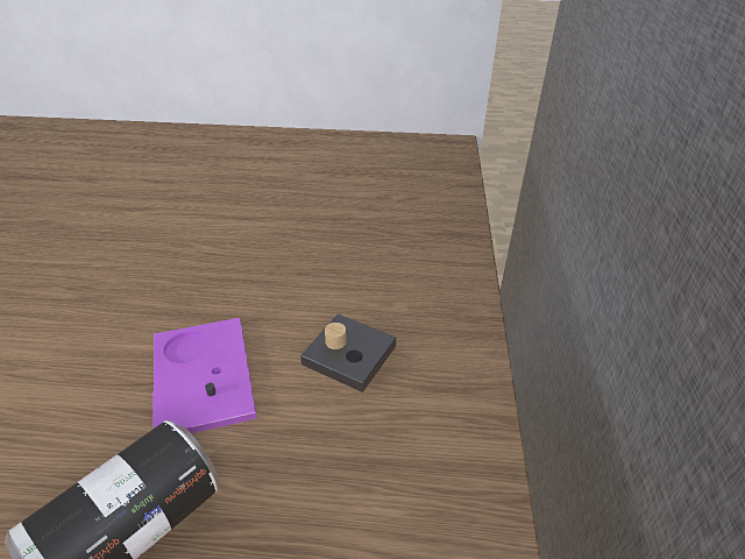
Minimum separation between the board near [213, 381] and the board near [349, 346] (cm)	4.9
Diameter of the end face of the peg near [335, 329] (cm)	2.0
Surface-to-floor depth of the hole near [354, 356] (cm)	0.9
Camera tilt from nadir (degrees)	50
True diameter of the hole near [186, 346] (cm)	4.2
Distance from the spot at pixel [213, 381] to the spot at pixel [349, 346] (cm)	12.9
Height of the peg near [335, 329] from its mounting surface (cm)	1.6
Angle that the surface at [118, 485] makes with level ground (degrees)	9
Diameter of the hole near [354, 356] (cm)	1.6
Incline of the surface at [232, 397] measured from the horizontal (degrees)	0
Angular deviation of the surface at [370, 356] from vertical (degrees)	90
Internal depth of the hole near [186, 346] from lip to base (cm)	0.5
